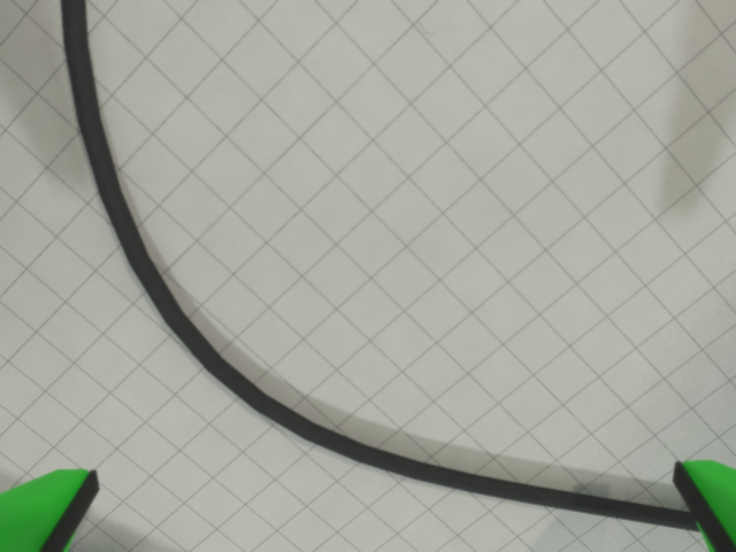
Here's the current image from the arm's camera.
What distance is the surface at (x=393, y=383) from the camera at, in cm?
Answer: 15.6cm.
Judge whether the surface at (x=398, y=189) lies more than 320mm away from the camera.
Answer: No.
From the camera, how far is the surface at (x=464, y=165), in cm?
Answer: 13.9cm.
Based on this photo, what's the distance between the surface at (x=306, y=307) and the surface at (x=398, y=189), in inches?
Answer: 1.2in.
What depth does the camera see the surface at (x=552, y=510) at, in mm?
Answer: 165mm.
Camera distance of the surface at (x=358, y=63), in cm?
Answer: 13.4cm.
